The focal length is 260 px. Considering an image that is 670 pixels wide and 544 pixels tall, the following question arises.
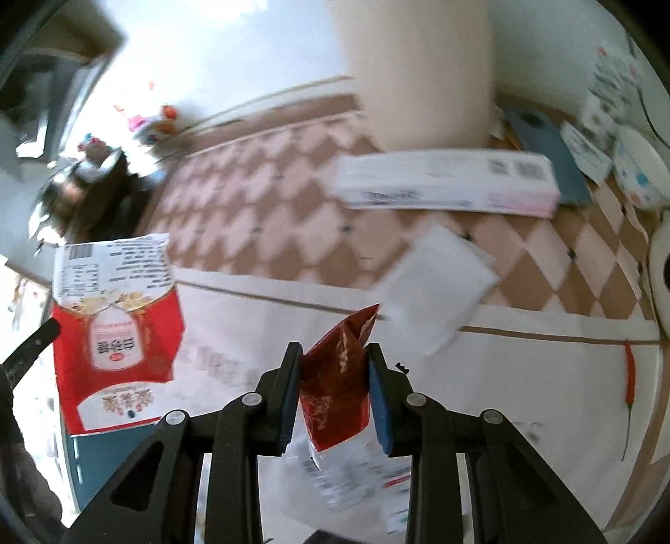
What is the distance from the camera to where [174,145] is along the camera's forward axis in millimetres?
477

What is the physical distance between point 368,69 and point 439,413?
0.751 feet

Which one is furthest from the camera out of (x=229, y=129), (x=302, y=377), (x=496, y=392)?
(x=229, y=129)

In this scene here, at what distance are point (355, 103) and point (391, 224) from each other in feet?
0.685

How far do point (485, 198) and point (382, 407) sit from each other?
17.9 centimetres

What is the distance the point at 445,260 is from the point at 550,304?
10.2 cm

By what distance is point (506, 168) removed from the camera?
0.161 meters

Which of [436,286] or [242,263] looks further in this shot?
[242,263]

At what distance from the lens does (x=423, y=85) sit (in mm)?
146

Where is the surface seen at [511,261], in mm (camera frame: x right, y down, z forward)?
(151, -17, 182)

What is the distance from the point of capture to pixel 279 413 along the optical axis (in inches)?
2.77

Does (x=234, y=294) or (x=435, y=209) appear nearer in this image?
(x=435, y=209)

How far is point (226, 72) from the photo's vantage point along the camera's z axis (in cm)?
29.3

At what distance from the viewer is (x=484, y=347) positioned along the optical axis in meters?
0.171

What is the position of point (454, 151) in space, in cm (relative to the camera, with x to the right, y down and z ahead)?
(10.4, -11.3, 18.7)

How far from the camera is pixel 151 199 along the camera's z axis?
44.2cm

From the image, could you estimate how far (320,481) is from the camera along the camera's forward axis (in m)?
0.176

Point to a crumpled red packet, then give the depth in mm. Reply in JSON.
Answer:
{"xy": [339, 389], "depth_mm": 100}
